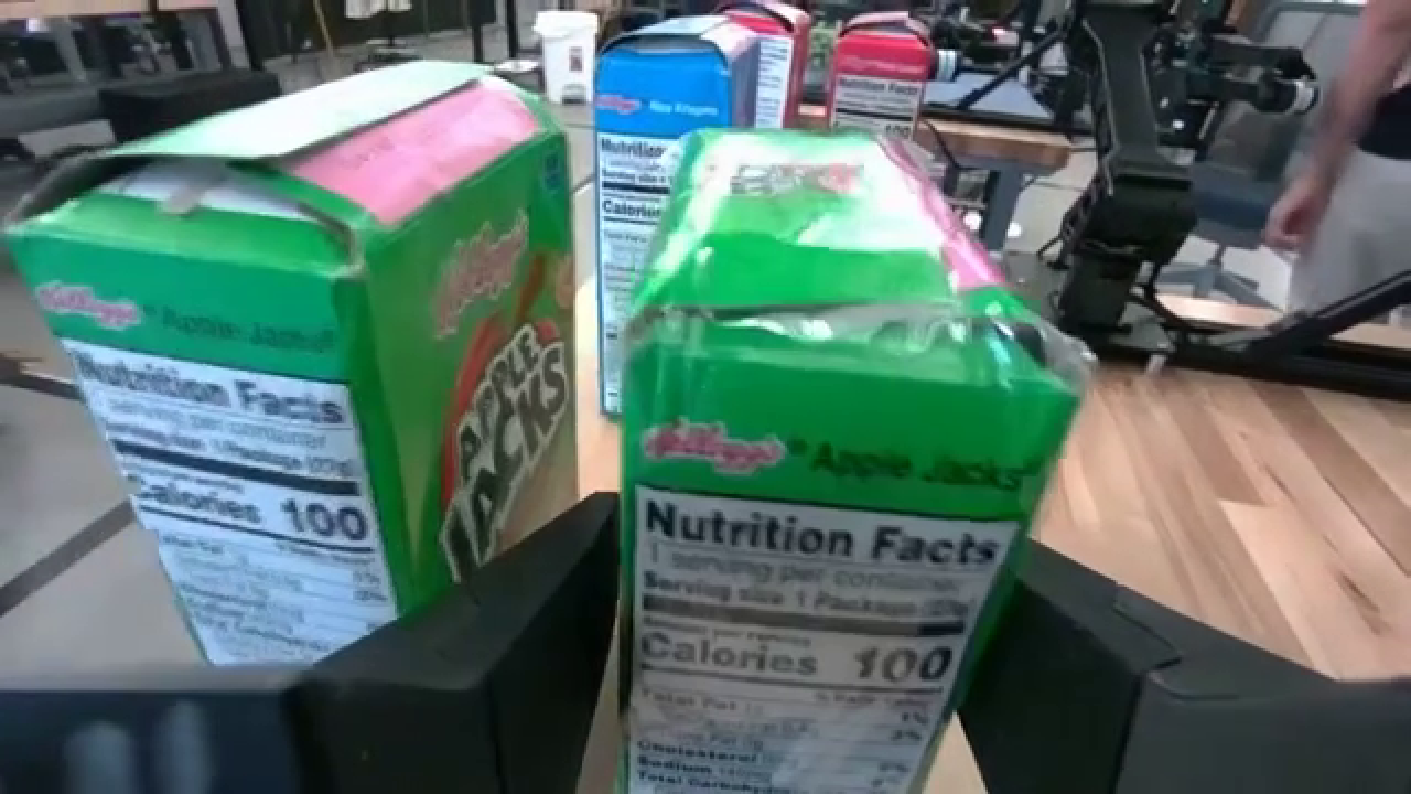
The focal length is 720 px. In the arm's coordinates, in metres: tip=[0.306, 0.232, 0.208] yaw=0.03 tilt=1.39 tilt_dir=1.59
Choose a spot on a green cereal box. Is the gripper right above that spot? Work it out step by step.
Green cereal box: at (854, 387)
Where the gripper would land: (776, 527)
Error right in the image: about 0.001 m
Error up in the image: about -0.033 m (as if seen from straight overhead; perspective puts the point's pixel above the landing spot)
Image right, in the arm's axes = (cos(yaw), sin(yaw)) = (cos(0.03), sin(0.03)) = (1.000, 0.030)
Image up, in the arm's axes = (-sin(yaw), cos(yaw)) = (-0.030, 1.000)
Move = error right * image right + error up * image up = 0.001 * (1.000, 0.030) + (-0.033) * (-0.030, 1.000) = (0.002, -0.033) m
Target = tip + move = (0.306, 0.232) + (0.002, -0.033) = (0.308, 0.199) m
Length of the move = sqrt(0.002^2 + (-0.033)^2) = 0.033 m
Lined up (within 0.02 m)? 0.033 >= 0.02, so no
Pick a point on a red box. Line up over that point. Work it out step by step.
Red box: at (885, 56)
Where the gripper would land: (776, 527)
Error right in the image: about 0.061 m
Error up in the image: about 0.242 m
Image right, in the arm's axes = (cos(yaw), sin(yaw)) = (cos(0.03), sin(0.03)) = (1.000, 0.030)
Image up, in the arm's axes = (-sin(yaw), cos(yaw)) = (-0.030, 1.000)
Move = error right * image right + error up * image up = 0.061 * (1.000, 0.030) + 0.242 * (-0.030, 1.000) = (0.054, 0.244) m
Target = tip + move = (0.306, 0.232) + (0.054, 0.244) = (0.360, 0.476) m
Length of the move = sqrt(0.054^2 + 0.244^2) = 0.250 m
Lined up already (within 0.02 m)? 0.250 >= 0.02, so no
